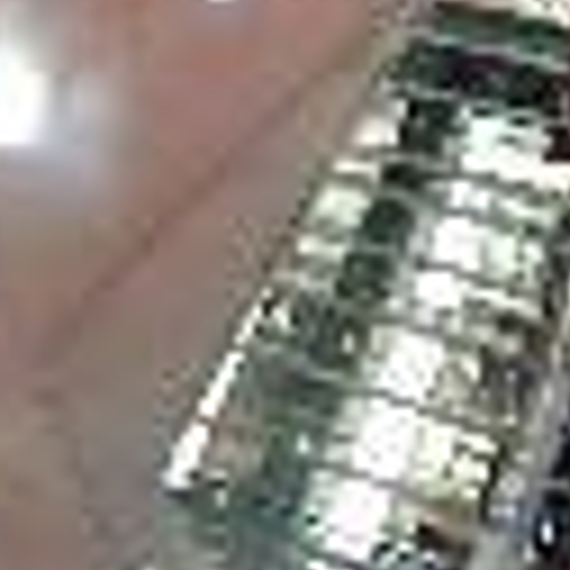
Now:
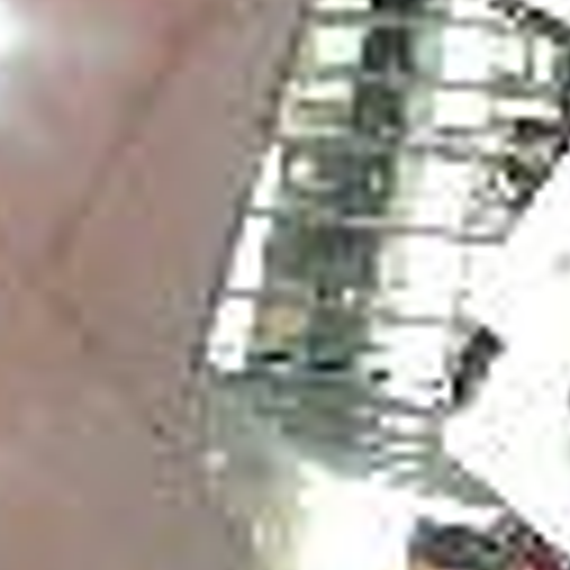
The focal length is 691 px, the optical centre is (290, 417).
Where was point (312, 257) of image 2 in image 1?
[273, 398]
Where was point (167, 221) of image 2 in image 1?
[154, 335]
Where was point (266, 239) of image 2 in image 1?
[236, 373]
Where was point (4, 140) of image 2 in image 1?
[31, 222]
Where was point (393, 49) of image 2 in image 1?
[393, 224]
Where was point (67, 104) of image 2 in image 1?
[95, 204]
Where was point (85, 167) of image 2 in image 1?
[97, 272]
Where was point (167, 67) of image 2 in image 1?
[189, 198]
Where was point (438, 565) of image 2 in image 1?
out of view
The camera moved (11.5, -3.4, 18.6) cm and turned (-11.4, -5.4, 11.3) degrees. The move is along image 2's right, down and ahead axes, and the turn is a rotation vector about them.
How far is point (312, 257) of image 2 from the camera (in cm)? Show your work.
In image 1: (273, 398)
Lens distortion: small
Without the rotation = (273, 398) rotated by (11.4, 5.4, -11.3) degrees = (321, 256)
Disparity in x = 321 − 312 = 9 px, too small to triangulate
Depth ≈ 534.8 cm
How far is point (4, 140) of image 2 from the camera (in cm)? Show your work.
In image 1: (31, 222)
Lens distortion: too large to triangulate
Depth ≈ 264.5 cm
